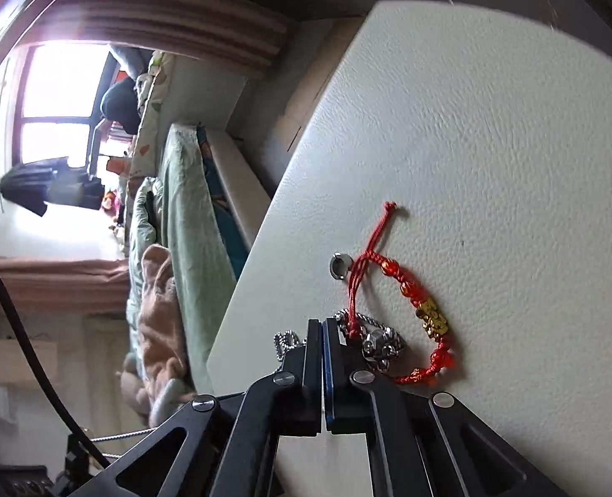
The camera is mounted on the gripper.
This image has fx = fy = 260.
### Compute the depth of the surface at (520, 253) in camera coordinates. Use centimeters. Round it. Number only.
6

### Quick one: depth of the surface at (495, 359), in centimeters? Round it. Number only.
6

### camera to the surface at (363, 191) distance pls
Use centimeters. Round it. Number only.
12

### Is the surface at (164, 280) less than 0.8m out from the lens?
Yep.

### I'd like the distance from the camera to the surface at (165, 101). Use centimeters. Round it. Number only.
114

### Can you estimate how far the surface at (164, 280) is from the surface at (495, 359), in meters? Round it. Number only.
0.58

